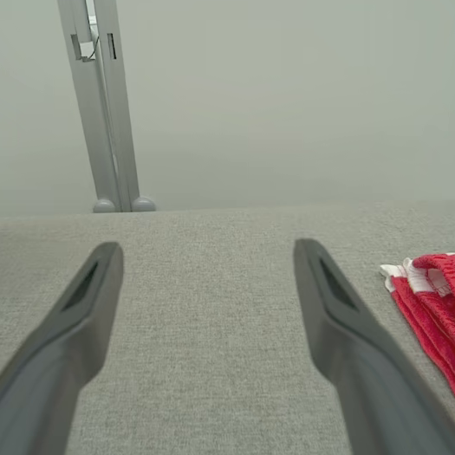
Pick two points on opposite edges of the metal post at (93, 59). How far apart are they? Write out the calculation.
True size ≈ 7.9 cm
Opposite edges: (70, 64), (122, 55)
Apparent size = √((122 - 70)² + (64 - 55)²) = 53 px
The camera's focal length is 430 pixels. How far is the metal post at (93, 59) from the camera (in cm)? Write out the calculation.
Distance = focal length × true size / apparent size = 430 × 7.9 / 53 = 64.1 cm
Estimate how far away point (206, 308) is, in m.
0.29
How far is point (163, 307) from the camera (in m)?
0.29
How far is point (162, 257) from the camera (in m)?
0.34
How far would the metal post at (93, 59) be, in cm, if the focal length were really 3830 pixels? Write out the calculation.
Distance = focal length × true size / apparent size = 3830 × 7.9 / 53 = 570.9 cm
